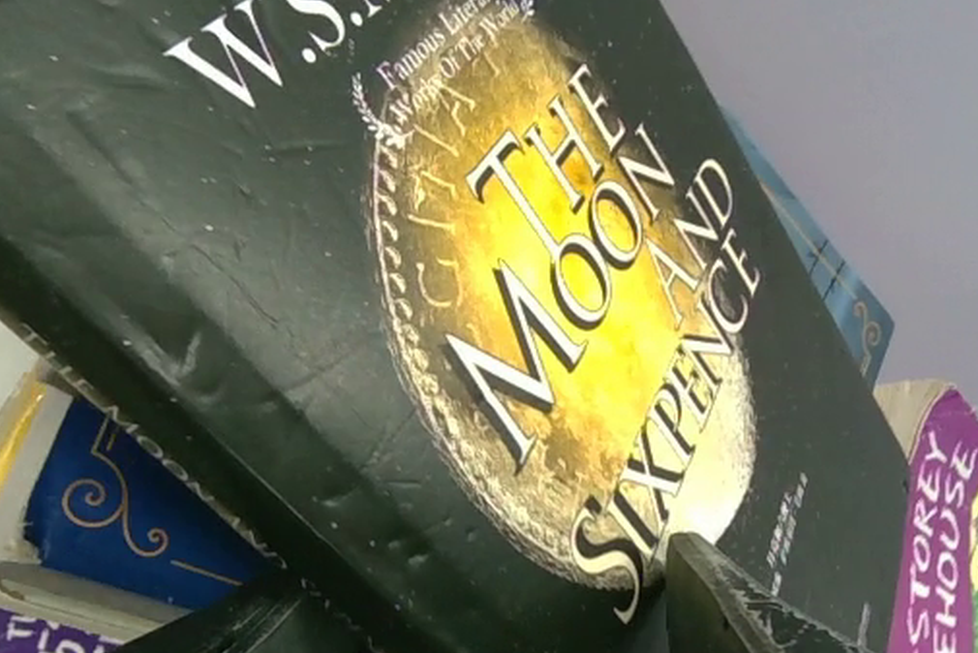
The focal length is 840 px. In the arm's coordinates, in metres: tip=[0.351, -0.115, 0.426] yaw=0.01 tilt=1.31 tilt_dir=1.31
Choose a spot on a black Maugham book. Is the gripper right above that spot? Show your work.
Black Maugham book: pixel (328, 179)
Spot straight below the gripper: (511, 551)
Gap right in the image ≈ -0.053 m
Gap up in the image ≈ 0.042 m
Image right, in the arm's axes = (cos(yaw), sin(yaw)) = (cos(0.01), sin(0.01)) = (1.000, 0.010)
Image up, in the arm's axes = (-sin(yaw), cos(yaw)) = (-0.010, 1.000)
Move = gap right · image right + gap up · image up = -0.053 · (1.000, 0.010) + 0.042 · (-0.010, 1.000) = (-0.053, 0.041) m
New position = tip + move = (0.351, -0.115) + (-0.053, 0.041) = (0.298, -0.074) m
Distance to move = √((-0.053)² + 0.041²) = 0.067 m
Lined up (within 0.02 m)? 0.067 ≥ 0.02, so no
